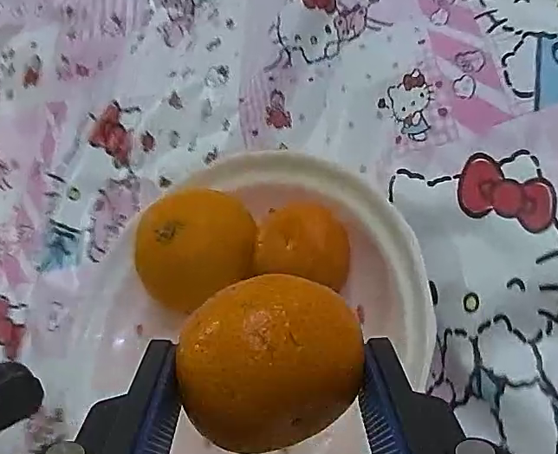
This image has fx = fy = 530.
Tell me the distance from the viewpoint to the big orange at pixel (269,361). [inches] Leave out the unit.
4.0
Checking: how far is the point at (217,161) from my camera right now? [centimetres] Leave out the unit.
27.9
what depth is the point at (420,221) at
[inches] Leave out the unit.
8.6
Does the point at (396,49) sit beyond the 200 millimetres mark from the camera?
Yes.
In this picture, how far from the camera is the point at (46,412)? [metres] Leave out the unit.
0.288
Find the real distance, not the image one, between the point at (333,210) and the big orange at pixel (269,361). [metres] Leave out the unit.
0.145
